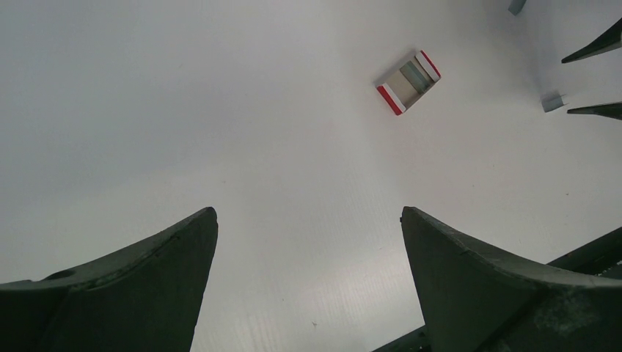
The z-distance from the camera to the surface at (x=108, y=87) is 0.266 m.
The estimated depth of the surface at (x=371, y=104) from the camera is 0.330 m.
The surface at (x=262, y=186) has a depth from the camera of 0.296 m.
